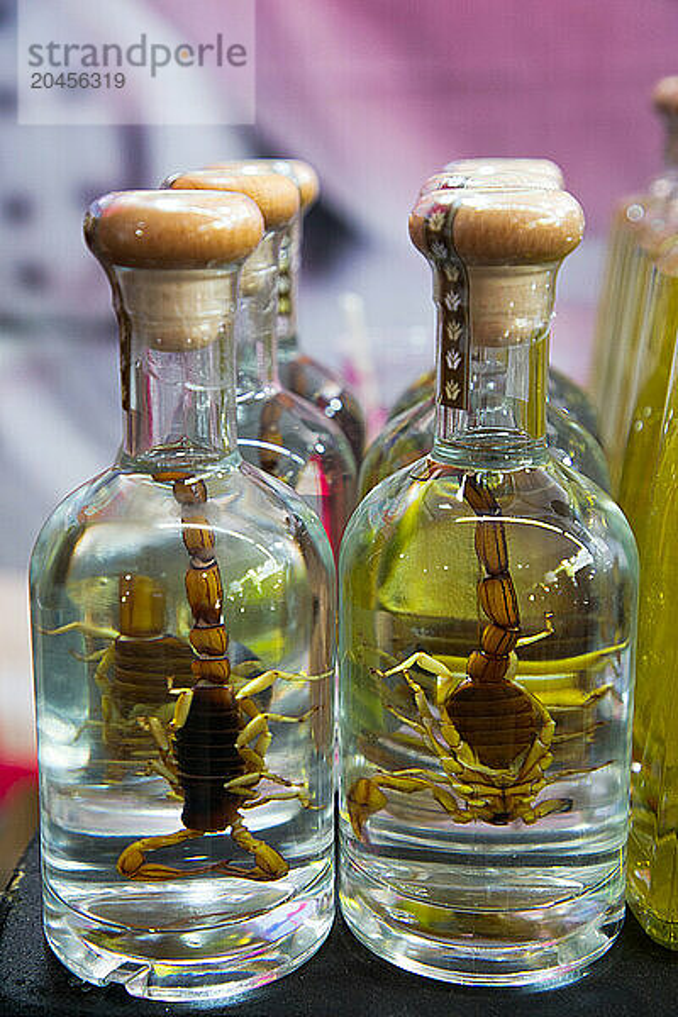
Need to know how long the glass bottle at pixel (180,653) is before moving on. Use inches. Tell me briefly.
close to 7 inches
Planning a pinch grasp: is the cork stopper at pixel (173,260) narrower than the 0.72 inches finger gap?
no
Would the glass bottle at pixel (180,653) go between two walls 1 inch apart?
no
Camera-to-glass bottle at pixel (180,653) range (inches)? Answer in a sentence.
It's 17 inches away.
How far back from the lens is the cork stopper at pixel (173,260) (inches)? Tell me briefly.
16 inches, roughly.
